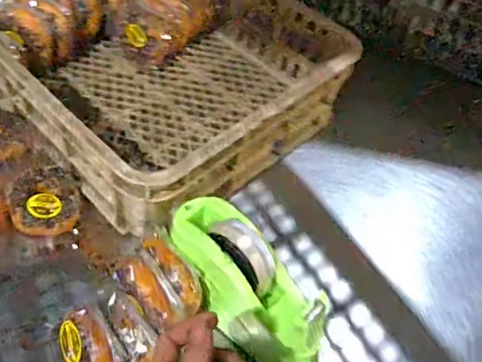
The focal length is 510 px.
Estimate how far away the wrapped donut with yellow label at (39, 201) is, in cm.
65.7
